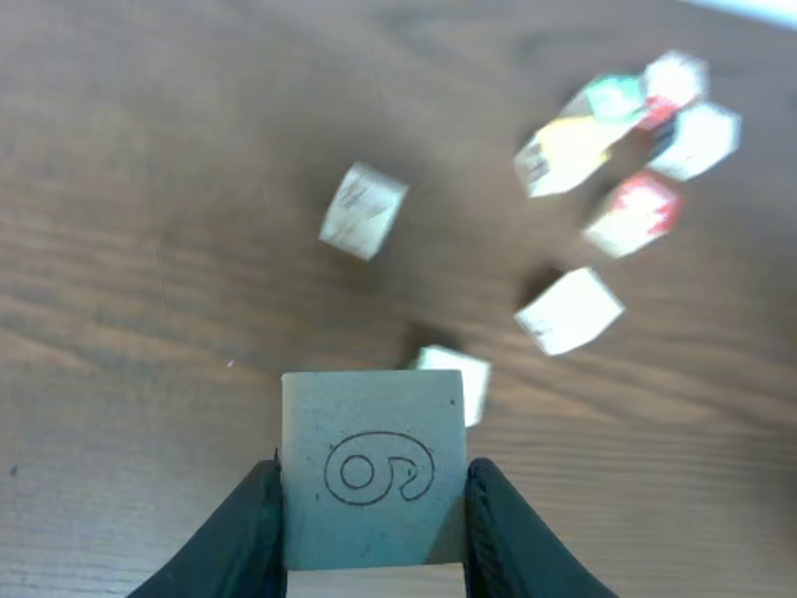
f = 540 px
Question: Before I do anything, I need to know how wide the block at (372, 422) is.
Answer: 0.029 metres

